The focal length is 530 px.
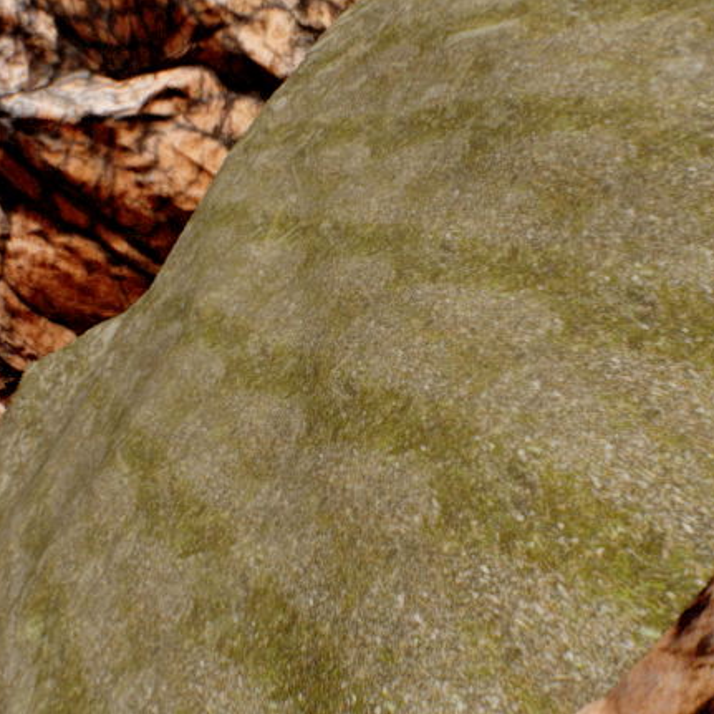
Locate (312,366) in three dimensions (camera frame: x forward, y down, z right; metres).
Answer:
(9.52, 0.16, -0.79)

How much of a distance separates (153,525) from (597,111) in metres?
10.6

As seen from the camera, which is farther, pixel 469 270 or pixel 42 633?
pixel 42 633

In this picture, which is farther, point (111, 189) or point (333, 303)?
point (111, 189)

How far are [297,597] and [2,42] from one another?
961 inches

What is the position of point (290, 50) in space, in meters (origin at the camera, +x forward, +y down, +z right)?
(18.36, -10.93, -2.34)

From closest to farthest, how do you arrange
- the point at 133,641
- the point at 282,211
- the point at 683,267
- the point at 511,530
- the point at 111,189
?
1. the point at 511,530
2. the point at 683,267
3. the point at 133,641
4. the point at 282,211
5. the point at 111,189

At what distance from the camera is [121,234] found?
72.5 feet

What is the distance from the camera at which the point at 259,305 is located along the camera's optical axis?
11879mm

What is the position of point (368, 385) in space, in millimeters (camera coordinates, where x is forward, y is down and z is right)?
(8220, 418, 189)

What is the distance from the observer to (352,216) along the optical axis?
1148 cm

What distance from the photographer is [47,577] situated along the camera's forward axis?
11.3 metres

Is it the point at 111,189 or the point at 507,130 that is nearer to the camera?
the point at 507,130

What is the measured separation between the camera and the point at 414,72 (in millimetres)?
12832

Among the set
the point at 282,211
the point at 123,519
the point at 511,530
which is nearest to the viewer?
the point at 511,530

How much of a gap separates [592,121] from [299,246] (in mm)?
6636

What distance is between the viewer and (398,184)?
1109cm

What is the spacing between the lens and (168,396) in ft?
39.1

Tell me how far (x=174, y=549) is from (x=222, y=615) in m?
1.88

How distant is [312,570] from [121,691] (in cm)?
366

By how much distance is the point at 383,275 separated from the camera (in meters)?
9.67

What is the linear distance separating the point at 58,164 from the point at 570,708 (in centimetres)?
2295

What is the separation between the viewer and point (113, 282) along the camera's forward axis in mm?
23775
